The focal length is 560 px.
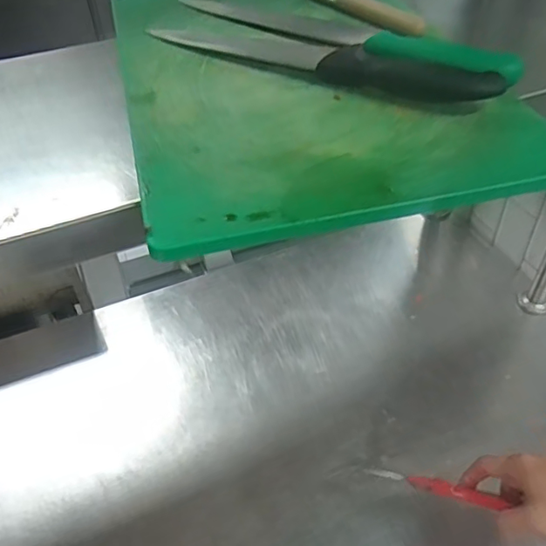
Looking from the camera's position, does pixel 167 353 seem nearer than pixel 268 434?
No

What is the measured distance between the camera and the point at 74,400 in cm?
73.8

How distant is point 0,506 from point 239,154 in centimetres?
49.8

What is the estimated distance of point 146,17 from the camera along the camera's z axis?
1.918 feet

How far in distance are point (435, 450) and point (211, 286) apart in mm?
402

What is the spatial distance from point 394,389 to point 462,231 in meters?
0.373

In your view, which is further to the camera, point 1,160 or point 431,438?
point 431,438

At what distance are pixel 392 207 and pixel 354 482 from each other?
37.5 centimetres

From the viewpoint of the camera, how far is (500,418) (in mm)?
678

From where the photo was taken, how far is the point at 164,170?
1.252 ft

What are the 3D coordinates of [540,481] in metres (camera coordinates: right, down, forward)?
(0.225, 0.175, 0.467)

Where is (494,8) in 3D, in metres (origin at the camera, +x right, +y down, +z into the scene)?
(0.308, -0.368, 0.773)

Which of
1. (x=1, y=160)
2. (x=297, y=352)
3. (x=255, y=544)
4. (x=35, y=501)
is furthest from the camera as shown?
(x=297, y=352)

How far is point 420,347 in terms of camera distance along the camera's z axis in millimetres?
762

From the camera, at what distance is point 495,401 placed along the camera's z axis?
0.699 m

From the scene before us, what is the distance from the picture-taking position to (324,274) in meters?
0.866

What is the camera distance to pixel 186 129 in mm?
420

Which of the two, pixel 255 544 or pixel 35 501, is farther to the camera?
pixel 35 501

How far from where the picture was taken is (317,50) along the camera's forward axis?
1.692 ft

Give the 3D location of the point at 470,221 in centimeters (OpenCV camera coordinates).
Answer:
(33.9, -8.8, 95.4)

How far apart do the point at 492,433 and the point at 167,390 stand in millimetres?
407

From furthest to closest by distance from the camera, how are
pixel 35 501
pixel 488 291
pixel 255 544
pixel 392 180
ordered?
pixel 488 291 > pixel 35 501 > pixel 255 544 > pixel 392 180

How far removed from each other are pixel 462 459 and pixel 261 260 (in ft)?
1.378
